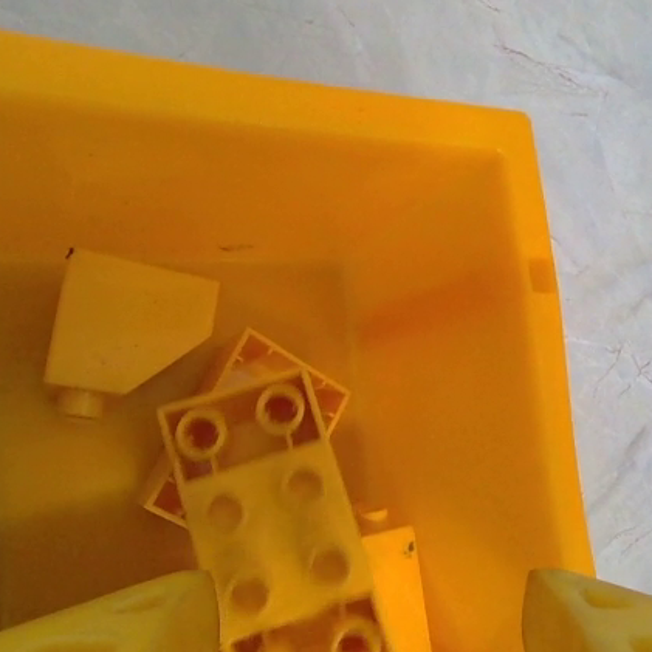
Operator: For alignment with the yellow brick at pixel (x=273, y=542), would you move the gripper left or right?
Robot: Looks like left.
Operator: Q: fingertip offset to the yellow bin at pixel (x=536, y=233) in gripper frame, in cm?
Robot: Looks like 3.4 cm to the right, 4.4 cm up and 5.5 cm forward.
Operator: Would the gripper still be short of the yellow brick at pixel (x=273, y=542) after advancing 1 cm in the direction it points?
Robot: Yes
